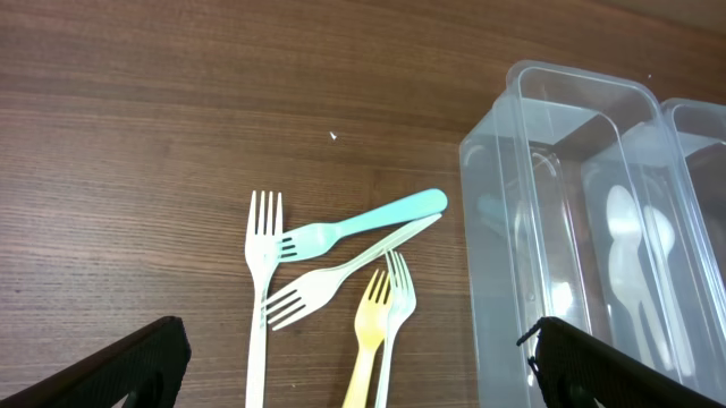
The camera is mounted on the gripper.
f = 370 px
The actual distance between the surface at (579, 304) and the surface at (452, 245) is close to 5.0 inches.
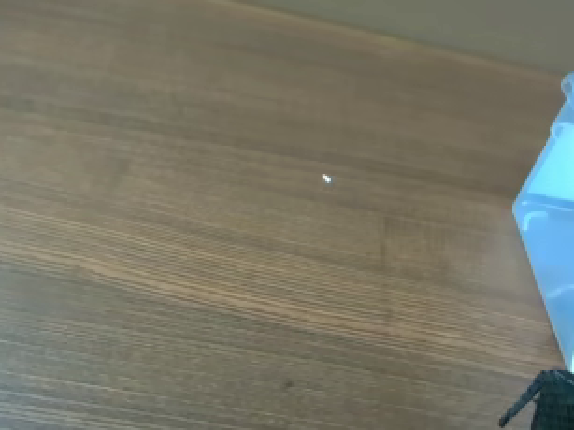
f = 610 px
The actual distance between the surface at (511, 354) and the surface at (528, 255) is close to 3.3 inches.
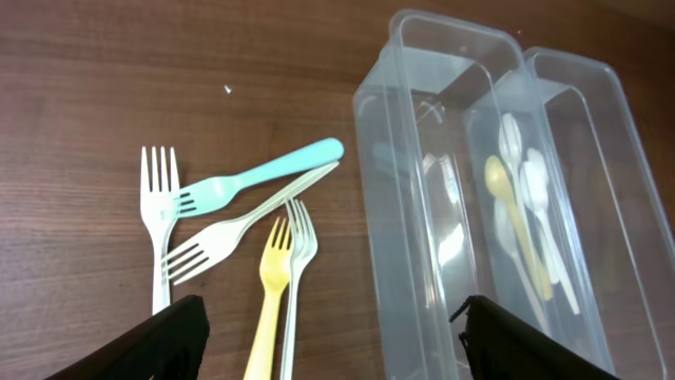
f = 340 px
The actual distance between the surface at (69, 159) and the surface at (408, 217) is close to 9.6 inches.
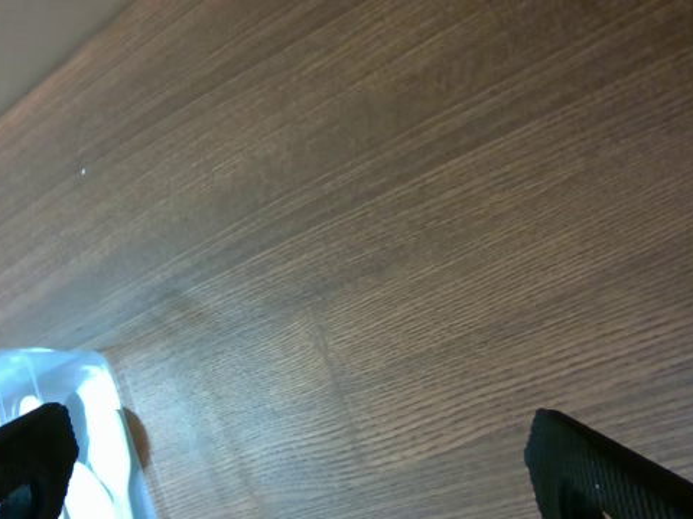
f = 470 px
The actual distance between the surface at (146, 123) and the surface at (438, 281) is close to 9.6 inches.
